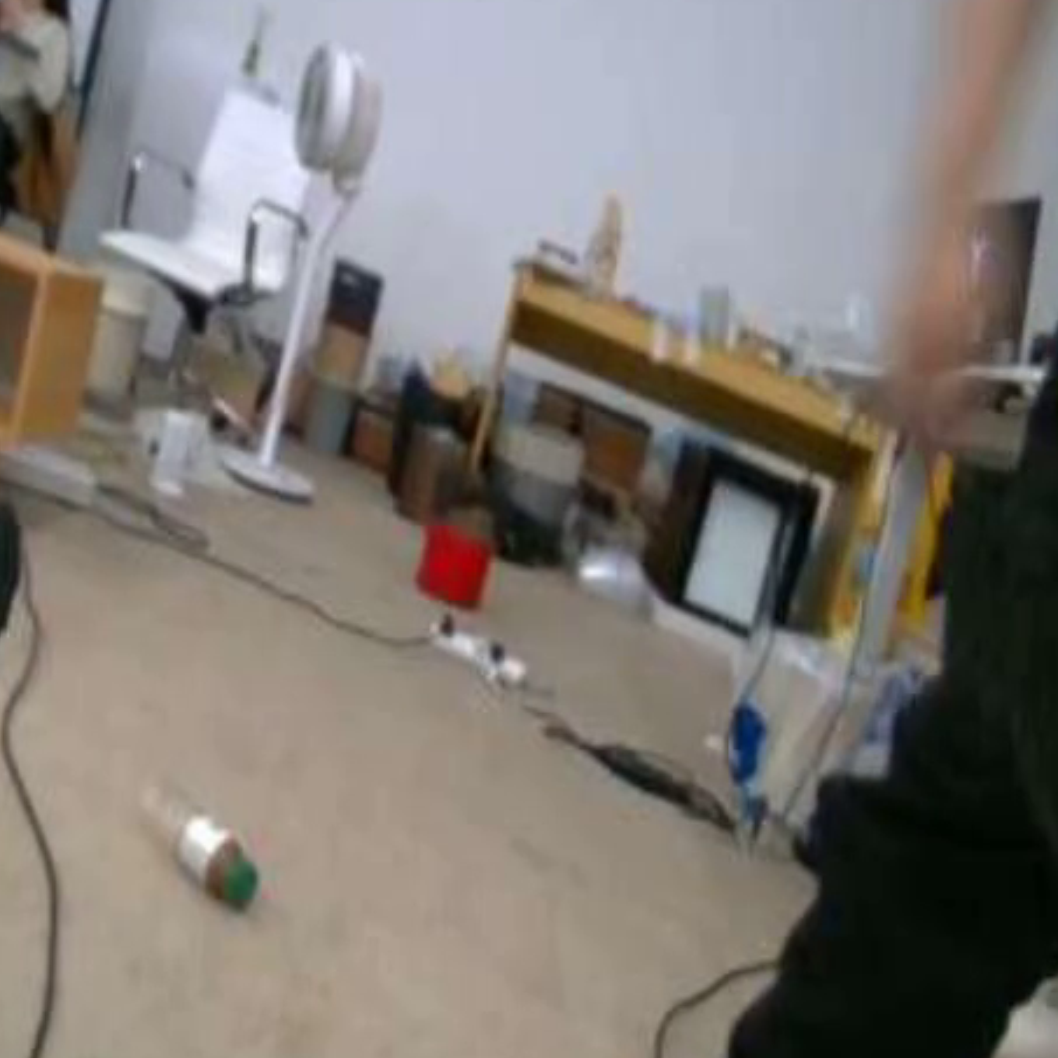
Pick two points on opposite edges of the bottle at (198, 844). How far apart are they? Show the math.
True size ~ 17.2 cm
Opposite edges: (142, 797), (256, 894)
Apparent size = sqrt((256 - 142)**2 + (894 - 797)**2) = 150 px
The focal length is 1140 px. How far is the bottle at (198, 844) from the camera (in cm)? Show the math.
Depth = focal length * true size / apparent size = 1140 * 17.2 / 150 = 130.7 cm
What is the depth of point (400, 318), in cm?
477.9
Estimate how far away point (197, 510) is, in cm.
279.1
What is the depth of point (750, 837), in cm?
208.1
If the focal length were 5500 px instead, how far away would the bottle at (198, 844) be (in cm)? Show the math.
Depth = focal length * true size / apparent size = 5500 * 17.2 / 150 = 630.7 cm
